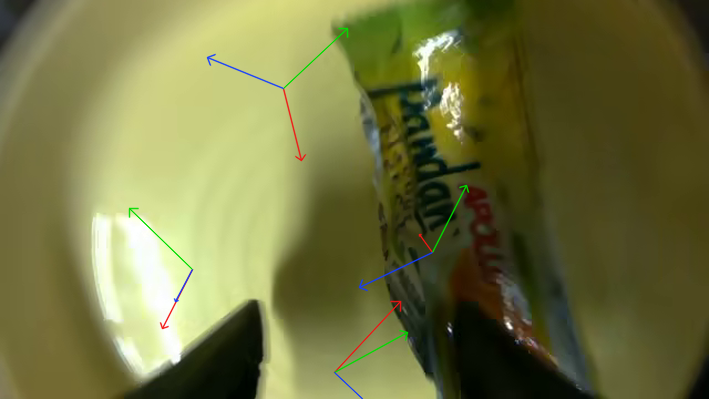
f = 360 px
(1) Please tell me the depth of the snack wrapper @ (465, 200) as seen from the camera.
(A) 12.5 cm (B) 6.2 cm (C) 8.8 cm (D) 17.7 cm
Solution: C
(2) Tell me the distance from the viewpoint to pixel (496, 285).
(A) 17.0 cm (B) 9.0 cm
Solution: B
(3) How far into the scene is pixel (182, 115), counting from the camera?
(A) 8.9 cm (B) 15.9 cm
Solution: A
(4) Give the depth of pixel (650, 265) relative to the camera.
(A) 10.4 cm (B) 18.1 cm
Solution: A
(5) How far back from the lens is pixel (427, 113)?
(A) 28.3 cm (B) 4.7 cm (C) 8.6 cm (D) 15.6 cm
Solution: C
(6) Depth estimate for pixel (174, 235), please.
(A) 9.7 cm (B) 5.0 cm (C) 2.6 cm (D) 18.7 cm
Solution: A
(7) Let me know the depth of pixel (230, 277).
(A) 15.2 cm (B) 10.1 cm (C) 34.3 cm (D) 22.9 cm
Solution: B
